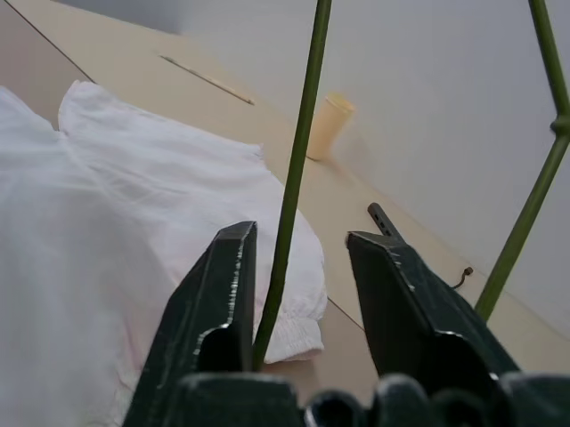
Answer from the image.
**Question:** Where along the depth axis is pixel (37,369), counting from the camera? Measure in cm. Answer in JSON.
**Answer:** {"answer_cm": 17.1}

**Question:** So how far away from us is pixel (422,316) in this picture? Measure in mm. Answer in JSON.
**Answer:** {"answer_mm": 61}

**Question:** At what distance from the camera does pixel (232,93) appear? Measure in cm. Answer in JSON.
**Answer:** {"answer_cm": 68.9}

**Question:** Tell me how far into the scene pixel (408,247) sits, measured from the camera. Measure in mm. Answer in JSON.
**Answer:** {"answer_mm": 76}

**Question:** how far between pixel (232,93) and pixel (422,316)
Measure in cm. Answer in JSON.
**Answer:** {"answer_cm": 68.7}

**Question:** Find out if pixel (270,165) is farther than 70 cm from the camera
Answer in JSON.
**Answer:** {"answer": false}

